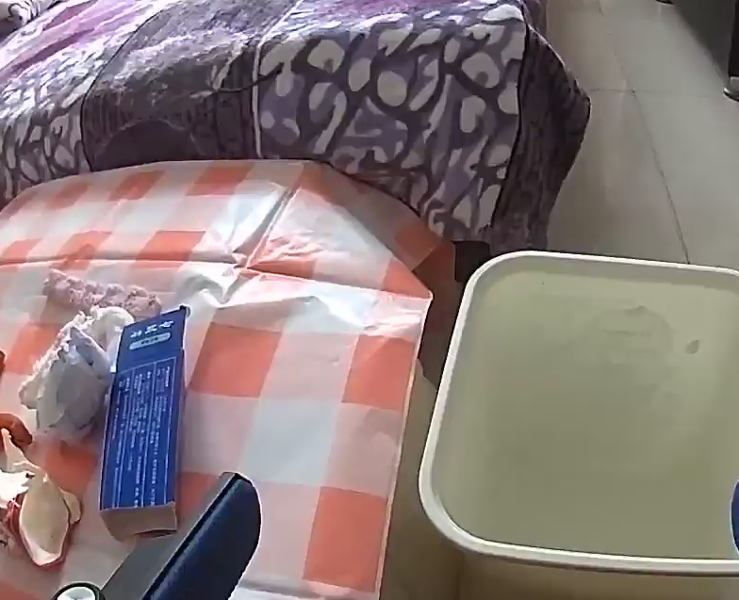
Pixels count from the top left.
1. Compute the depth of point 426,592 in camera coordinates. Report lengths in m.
Point 426,592 sits about 0.371 meters away.
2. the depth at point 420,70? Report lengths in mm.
539 millimeters or so.
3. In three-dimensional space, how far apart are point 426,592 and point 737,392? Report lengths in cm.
Somewhere around 27.9 centimeters.
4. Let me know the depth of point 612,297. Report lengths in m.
Looks like 0.403 meters.
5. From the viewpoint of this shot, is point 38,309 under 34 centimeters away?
no
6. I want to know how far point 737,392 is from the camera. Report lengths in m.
Depth: 0.375 meters.
